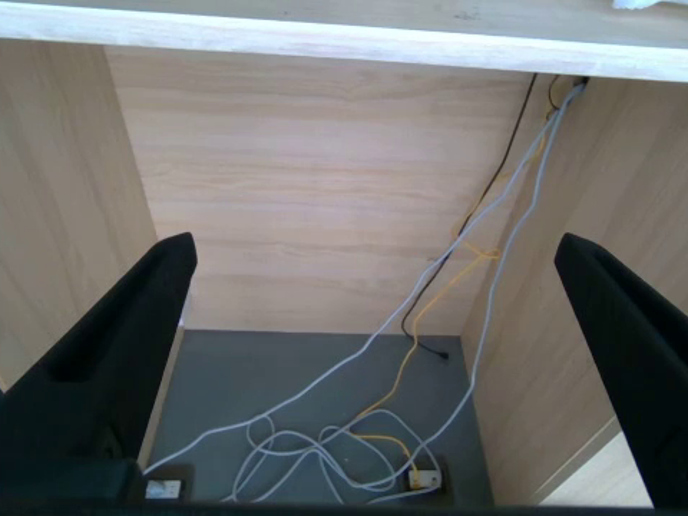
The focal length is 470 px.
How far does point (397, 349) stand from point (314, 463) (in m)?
0.340

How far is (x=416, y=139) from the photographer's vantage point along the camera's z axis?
0.850m

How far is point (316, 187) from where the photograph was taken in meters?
0.918

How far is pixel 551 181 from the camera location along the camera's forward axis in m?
0.821

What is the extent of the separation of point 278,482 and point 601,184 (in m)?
0.826

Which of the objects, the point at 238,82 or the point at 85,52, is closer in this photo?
the point at 85,52

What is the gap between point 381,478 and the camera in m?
1.015

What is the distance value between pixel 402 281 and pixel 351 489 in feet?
1.493

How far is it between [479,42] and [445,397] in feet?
3.302

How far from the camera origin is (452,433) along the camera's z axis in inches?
42.69

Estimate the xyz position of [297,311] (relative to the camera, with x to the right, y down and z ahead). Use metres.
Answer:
(-0.109, 0.133, 1.168)

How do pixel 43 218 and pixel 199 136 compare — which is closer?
pixel 43 218

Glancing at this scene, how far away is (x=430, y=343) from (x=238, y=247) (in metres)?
0.541

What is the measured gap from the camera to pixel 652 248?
58.3 centimetres

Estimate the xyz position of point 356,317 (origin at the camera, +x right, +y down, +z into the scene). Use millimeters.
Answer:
(34, 150, 1189)

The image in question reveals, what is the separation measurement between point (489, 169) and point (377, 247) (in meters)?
0.277

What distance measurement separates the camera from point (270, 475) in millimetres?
1010

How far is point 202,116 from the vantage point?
32.12 inches

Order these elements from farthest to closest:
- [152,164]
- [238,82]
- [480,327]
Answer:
[480,327], [152,164], [238,82]

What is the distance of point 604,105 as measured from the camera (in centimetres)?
68.9

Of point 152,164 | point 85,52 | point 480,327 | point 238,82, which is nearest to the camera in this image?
point 85,52

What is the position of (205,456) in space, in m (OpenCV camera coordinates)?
(-0.292, 0.425, 1.023)
